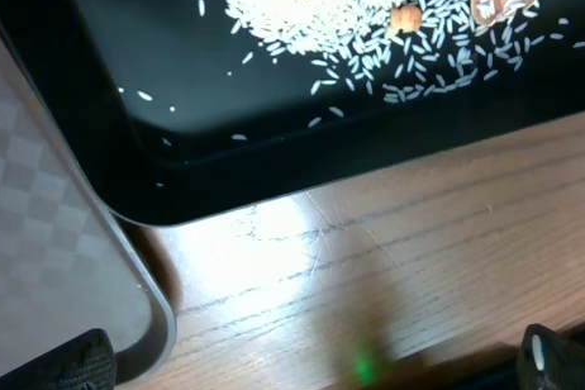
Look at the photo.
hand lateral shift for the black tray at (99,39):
Left: 3 in
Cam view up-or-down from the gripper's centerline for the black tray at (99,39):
Up
